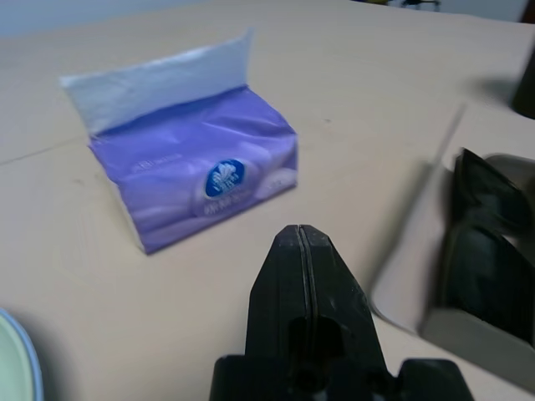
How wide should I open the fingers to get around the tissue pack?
I'd say 110 mm.
